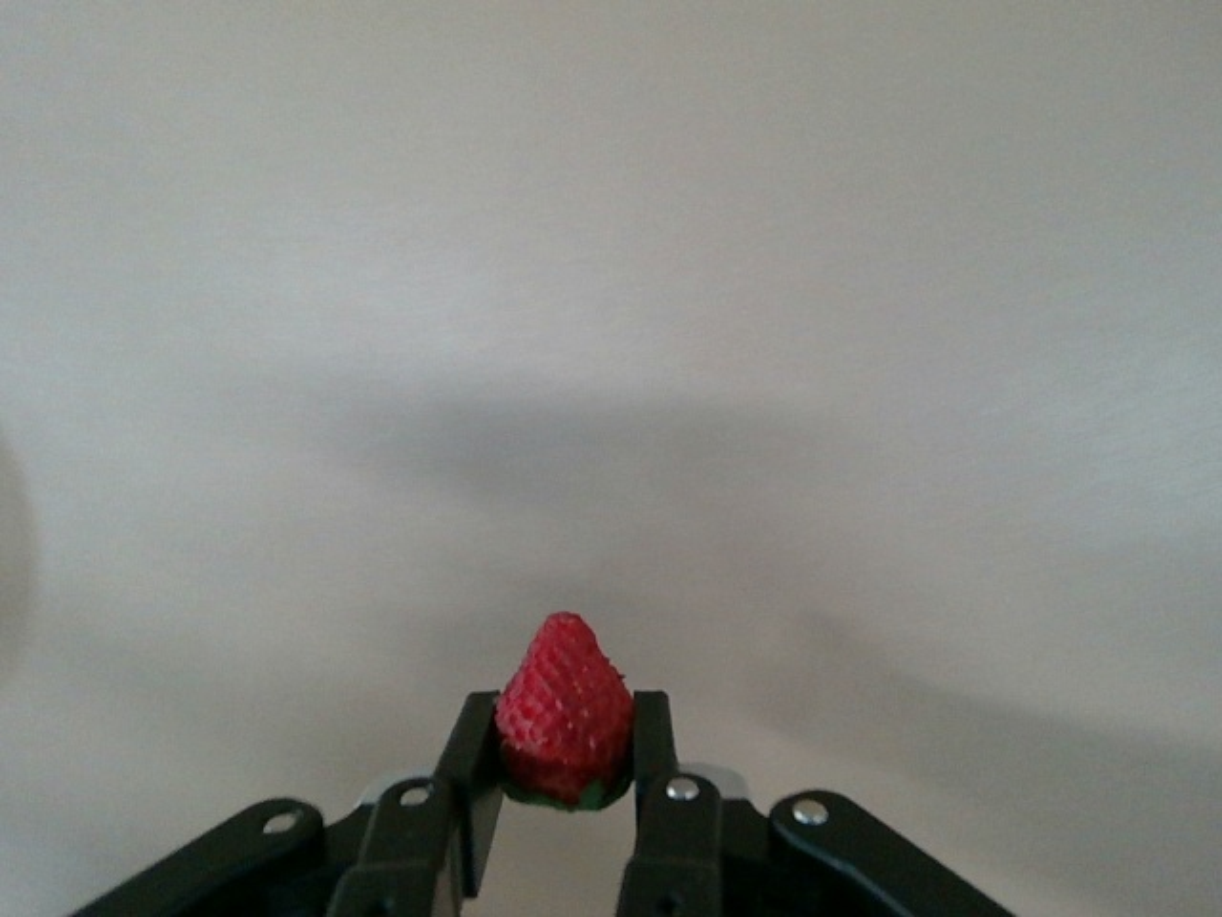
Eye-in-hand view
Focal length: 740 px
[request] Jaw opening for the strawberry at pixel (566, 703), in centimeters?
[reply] about 3 cm
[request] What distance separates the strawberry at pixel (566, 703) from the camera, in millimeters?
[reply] about 141 mm
